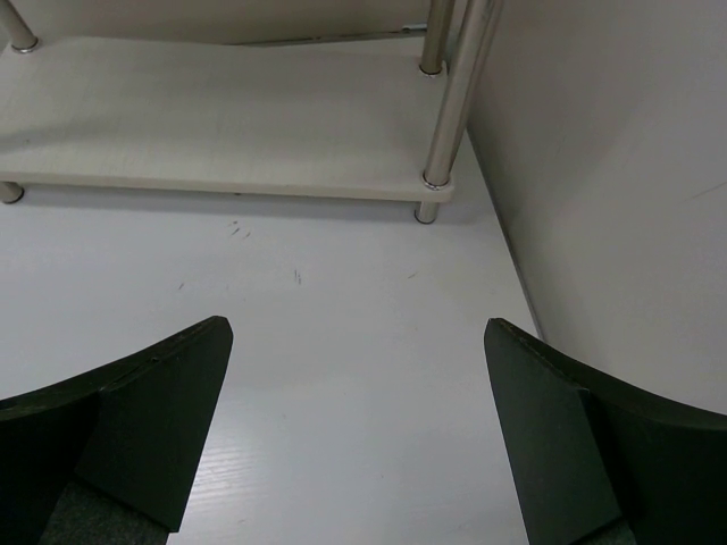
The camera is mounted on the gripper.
(1) Is the silver shelf leg @ (468, 42) leftwards compared to the claw? Write 1 for yes and 0 for no.
Solution: 0
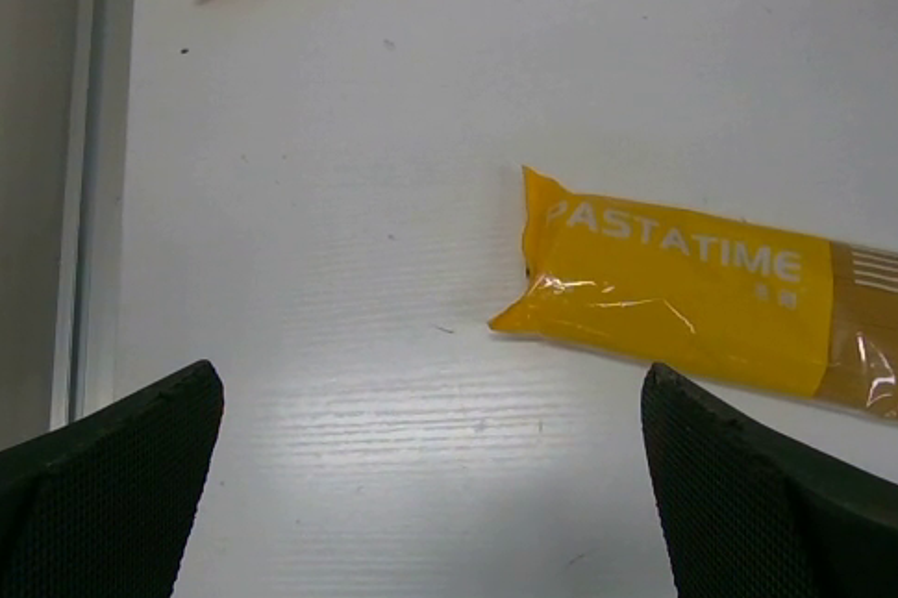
(2) Is the yellow spaghetti pack @ (882, 332) leftwards compared to the claw? Write 1 for yes and 0 for no.
Solution: 0
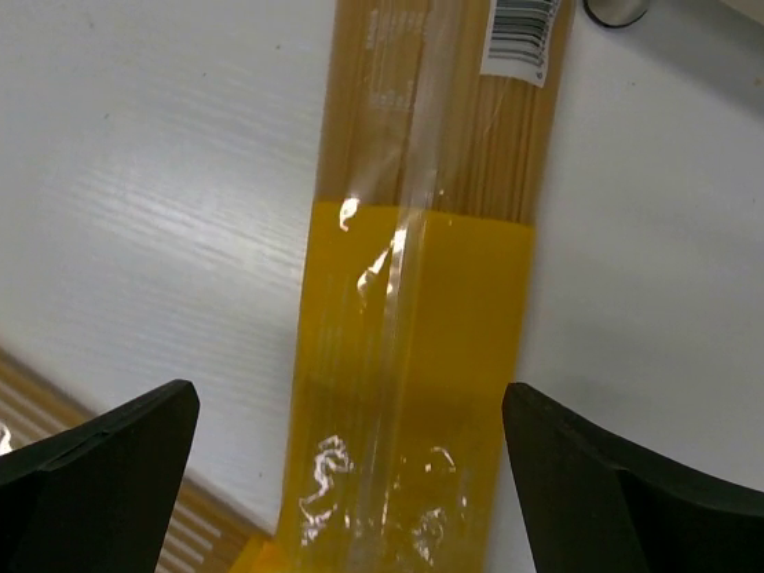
(3) Is the yellow spaghetti pack @ (443, 86) leftwards compared to the claw? Write 1 for yes and 0 for no.
Solution: 0
